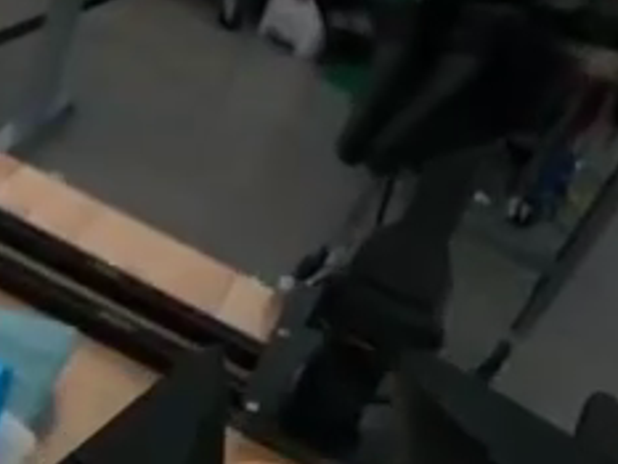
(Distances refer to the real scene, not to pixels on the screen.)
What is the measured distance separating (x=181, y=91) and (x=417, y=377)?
3.333m

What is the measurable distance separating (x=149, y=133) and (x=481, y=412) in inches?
114.62

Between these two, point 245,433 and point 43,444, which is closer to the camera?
point 43,444

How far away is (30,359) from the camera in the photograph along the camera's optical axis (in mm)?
545

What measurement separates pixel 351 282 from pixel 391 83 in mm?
231

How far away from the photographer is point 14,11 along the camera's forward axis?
3.316 meters

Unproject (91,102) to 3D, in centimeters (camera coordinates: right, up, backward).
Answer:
(-75.5, 44.8, -292.5)

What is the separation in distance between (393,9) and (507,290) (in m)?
2.806

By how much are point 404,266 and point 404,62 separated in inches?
9.24

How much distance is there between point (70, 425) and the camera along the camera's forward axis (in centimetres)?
56.2

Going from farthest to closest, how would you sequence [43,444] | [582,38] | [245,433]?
[245,433] → [43,444] → [582,38]

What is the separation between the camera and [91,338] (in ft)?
2.105

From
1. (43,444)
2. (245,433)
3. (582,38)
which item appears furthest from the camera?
(245,433)

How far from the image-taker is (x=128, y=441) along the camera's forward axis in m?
0.076

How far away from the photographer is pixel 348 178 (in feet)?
10.904

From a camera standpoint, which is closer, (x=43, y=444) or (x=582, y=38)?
(x=582, y=38)

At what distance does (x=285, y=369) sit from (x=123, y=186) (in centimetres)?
198.8

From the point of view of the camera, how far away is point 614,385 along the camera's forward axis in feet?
9.340

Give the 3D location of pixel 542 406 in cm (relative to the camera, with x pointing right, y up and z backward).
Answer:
(67.4, -51.1, -255.3)

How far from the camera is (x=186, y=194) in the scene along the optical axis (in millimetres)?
2676

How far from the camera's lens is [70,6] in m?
2.393

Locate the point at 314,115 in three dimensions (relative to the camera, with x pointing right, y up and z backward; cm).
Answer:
(1.4, 50.0, -371.6)
